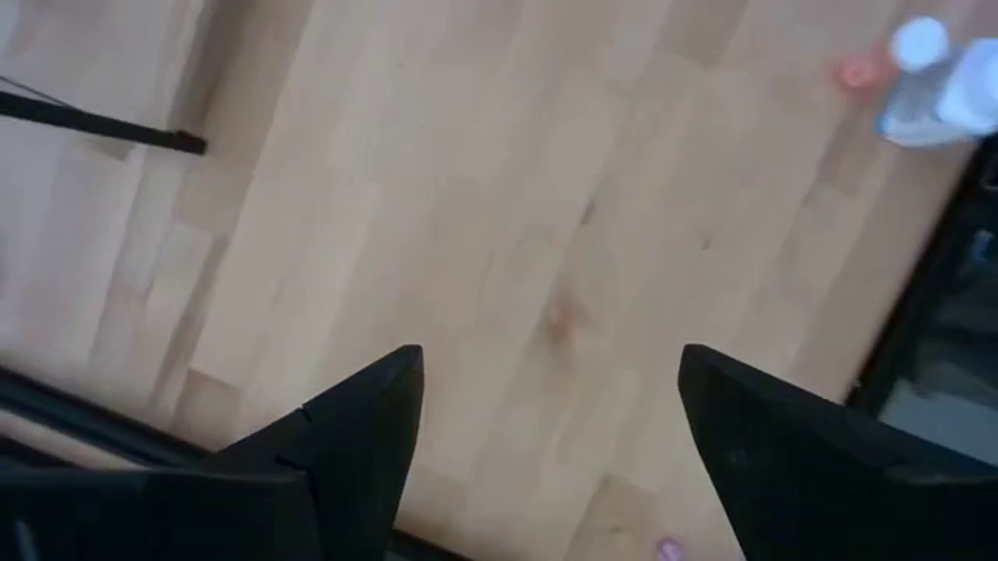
Placing a thin print of this photo face up on a lightbox and looking down, which side would the small white bottle at (941,111) appear on: right or left?
right
If a wipe transition reveals the image starting from the left edge, is the gripper revealed before or after the white cap at (920,41)?
before
